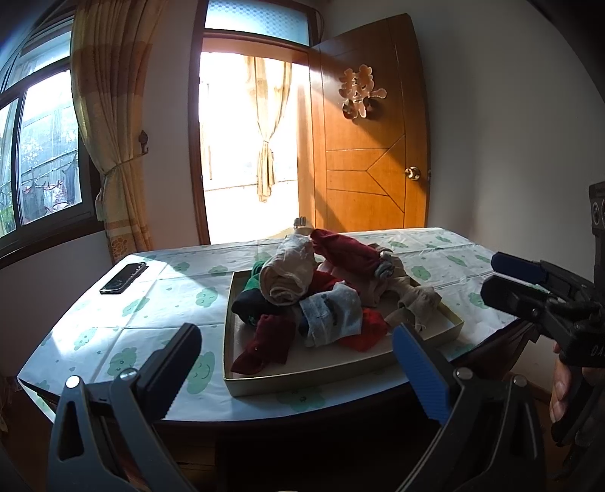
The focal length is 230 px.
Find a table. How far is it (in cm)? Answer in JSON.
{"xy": [114, 326], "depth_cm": 29.7}
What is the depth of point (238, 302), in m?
0.303
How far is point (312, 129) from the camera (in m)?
1.357
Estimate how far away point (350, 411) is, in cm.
19.2
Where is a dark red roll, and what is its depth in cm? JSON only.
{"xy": [346, 252], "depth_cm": 36.2}
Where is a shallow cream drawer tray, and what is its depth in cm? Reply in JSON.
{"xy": [303, 382], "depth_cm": 21.3}
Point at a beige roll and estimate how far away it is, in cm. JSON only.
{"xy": [289, 276], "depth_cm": 29.2}
